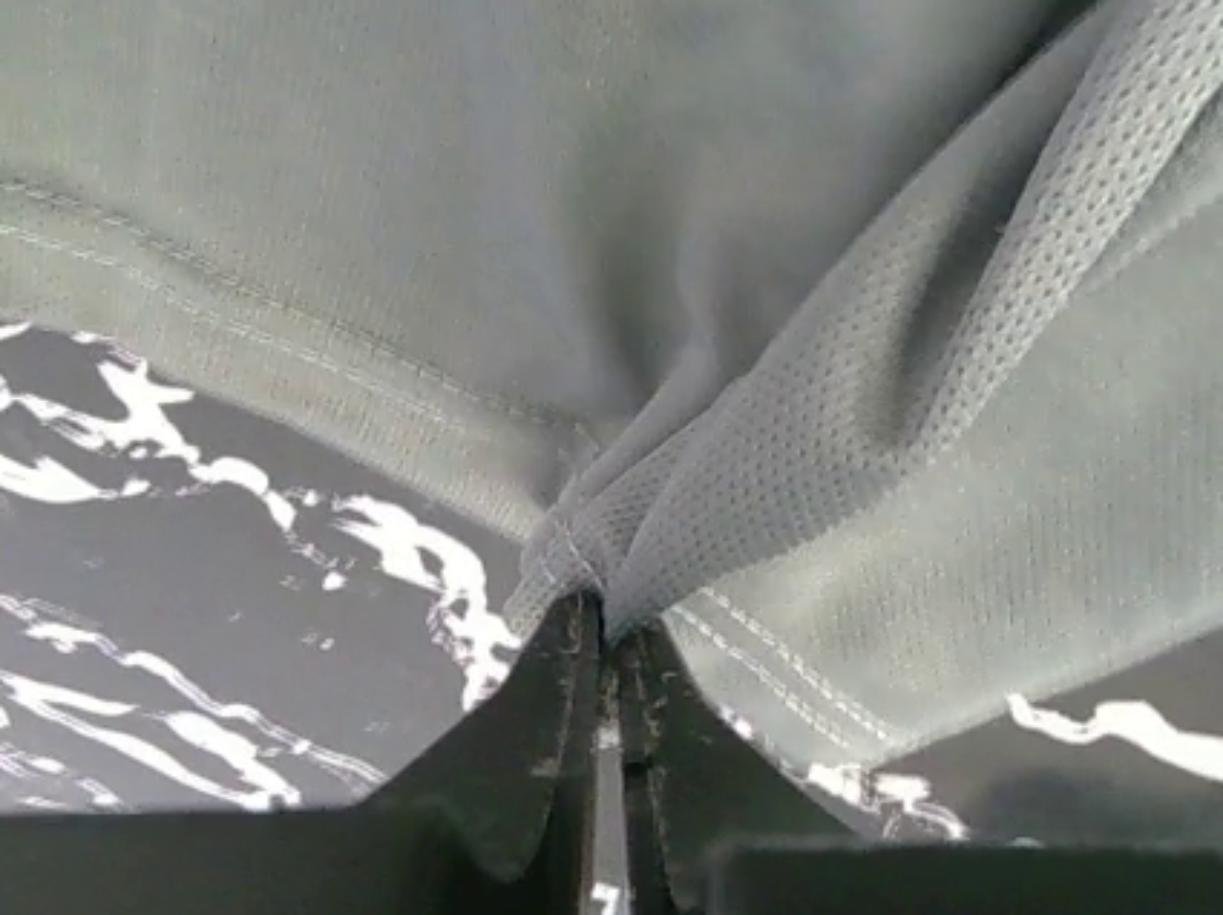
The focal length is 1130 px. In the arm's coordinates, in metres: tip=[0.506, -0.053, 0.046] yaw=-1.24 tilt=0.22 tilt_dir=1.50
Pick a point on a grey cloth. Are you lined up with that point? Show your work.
Grey cloth: at (942, 225)
Where the gripper would land: (656, 477)
Gap right in the picture ≈ 0.031 m
Gap up in the picture ≈ 0.058 m
Picture right, in the arm's axes = (cos(yaw), sin(yaw)) = (cos(-1.24), sin(-1.24)) = (0.325, -0.946)
Picture up, in the arm's axes = (-sin(yaw), cos(yaw)) = (0.946, 0.325)
Move = gap right × picture right + gap up × picture up = 0.031 × (0.325, -0.946) + 0.058 × (0.946, 0.325) = (0.065, -0.010) m
New position = tip + move = (0.506, -0.053) + (0.065, -0.010) = (0.571, -0.063) m
Length of the move = √(0.065² + (-0.010)²) = 0.066 m
Lined up (within 0.02 m)? 0.066 ≥ 0.02, so no
